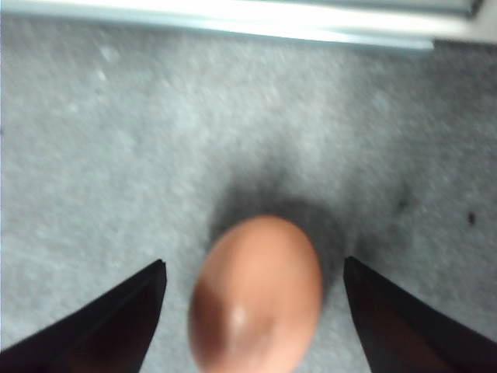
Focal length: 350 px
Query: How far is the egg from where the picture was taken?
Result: 0.107 metres
